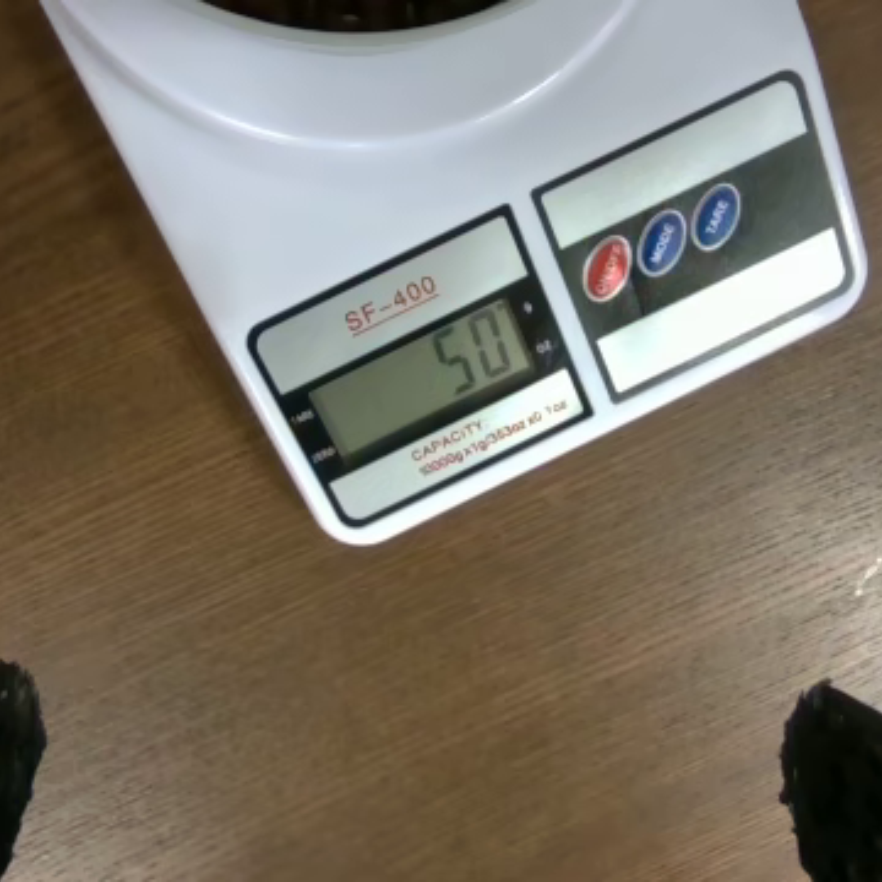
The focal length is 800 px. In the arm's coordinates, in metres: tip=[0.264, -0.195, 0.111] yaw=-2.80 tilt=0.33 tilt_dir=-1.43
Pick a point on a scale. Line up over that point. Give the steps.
Scale: pixel (380, 148)
Spot straight below the gripper: (395, 524)
Gap right in the picture ≈ -0.004 m
Gap up in the picture ≈ 0.087 m
Picture right, in the arm's axes = (cos(yaw), sin(yaw)) = (cos(-2.80), sin(-2.80)) = (-0.942, -0.335)
Picture up, in the arm's axes = (-sin(yaw), cos(yaw)) = (0.335, -0.942)
Move = gap right · picture right + gap up · picture up = -0.004 · (-0.942, -0.335) + 0.087 · (0.335, -0.942) = (0.033, -0.081) m
Target = tip + move = (0.264, -0.195) + (0.033, -0.081) = (0.297, -0.276) m
Length of the move = √(0.033² + (-0.081)²) = 0.087 m
Already lined up (within 0.02 m)? 0.087 ≥ 0.02, so no
